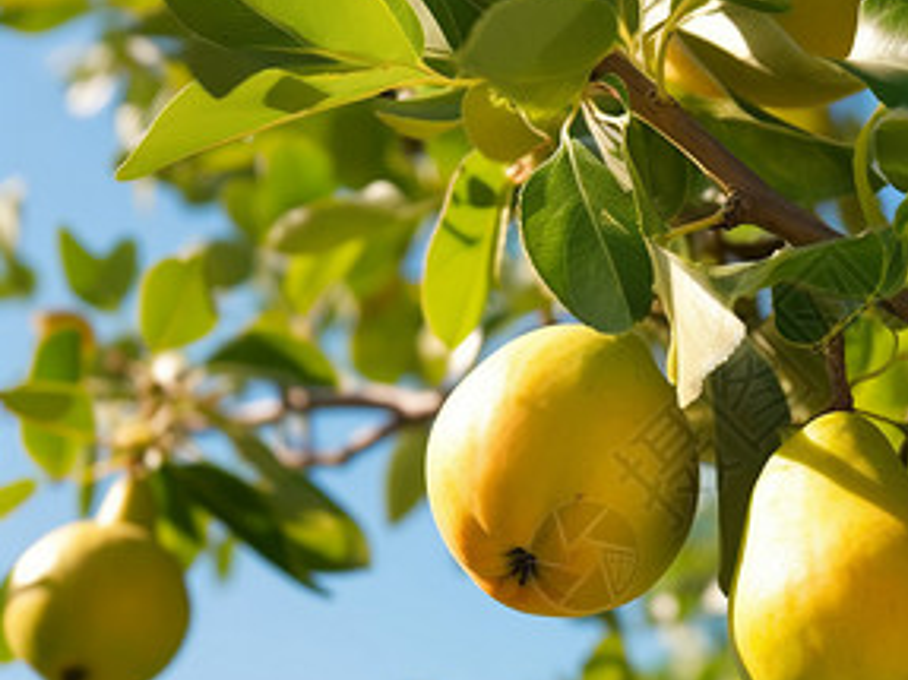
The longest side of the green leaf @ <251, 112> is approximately 85 mm.
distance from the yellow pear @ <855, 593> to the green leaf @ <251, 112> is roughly 211 mm
